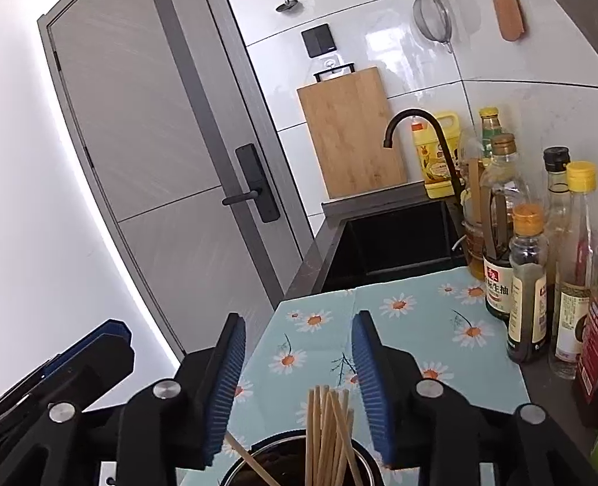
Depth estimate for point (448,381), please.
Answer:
39.7 cm.
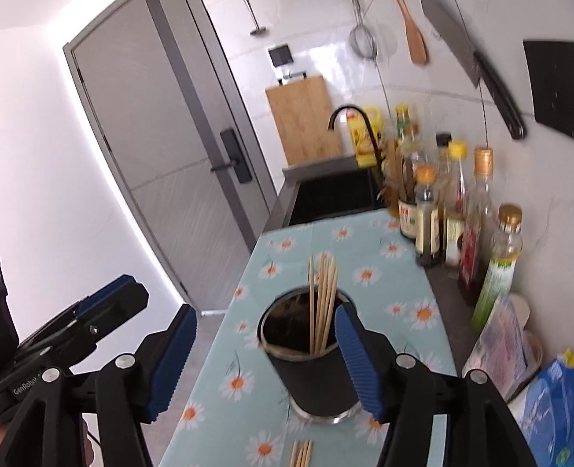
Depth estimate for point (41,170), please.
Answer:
91.1 cm.
